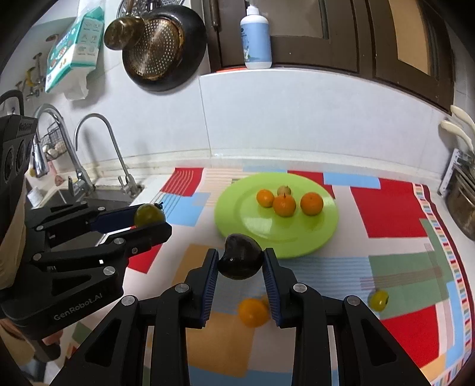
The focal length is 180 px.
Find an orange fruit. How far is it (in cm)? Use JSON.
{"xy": [252, 312], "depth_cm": 17.5}
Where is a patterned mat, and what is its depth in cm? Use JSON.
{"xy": [395, 208], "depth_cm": 29.9}
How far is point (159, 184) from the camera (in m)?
0.46
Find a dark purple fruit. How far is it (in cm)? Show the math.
Pixel: (241, 261)
Edge pixels: (234, 279), (249, 236)
Size in pixels = √((249 - 234)² + (279 - 236)²) = 46 px
Physical size ≈ 2.9 cm
Depth = focal length · physical size / size in pixels = 180 · 2.9 / 46 = 11.3 cm
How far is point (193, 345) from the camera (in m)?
0.17
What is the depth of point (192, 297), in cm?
7.3
